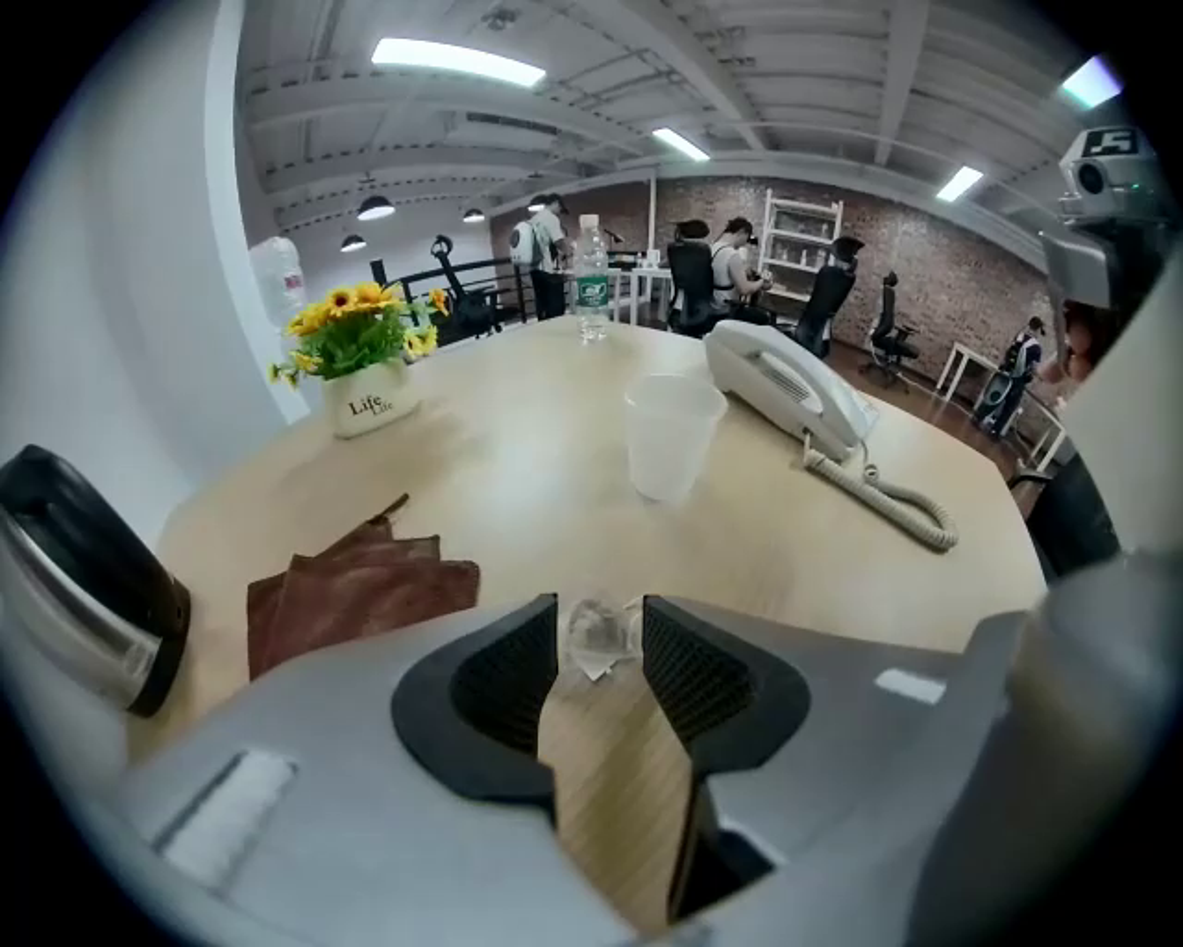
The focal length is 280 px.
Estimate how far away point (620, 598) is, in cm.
14.8
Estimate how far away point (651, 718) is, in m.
0.101
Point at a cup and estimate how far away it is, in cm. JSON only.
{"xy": [675, 452], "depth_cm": 17.5}
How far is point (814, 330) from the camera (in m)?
1.583
